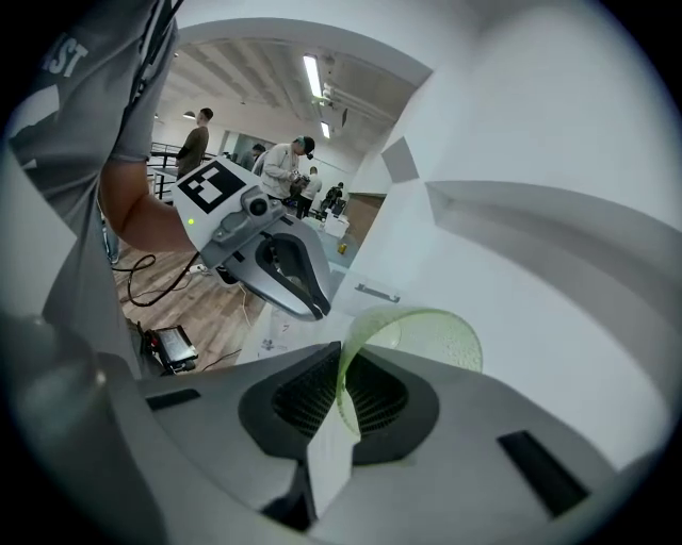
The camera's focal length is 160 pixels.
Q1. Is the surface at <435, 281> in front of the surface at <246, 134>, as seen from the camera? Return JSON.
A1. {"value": true}

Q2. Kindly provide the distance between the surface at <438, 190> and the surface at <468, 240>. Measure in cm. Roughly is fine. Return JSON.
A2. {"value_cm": 28}

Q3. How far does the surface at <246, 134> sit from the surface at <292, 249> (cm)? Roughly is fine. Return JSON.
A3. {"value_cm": 704}

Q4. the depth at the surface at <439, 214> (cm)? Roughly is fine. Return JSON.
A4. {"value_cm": 69}

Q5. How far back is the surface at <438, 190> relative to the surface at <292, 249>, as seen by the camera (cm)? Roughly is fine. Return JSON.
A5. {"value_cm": 46}

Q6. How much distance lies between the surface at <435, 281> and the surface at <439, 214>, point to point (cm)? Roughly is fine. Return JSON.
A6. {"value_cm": 34}

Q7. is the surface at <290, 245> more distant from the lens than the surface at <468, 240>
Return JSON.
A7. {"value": false}

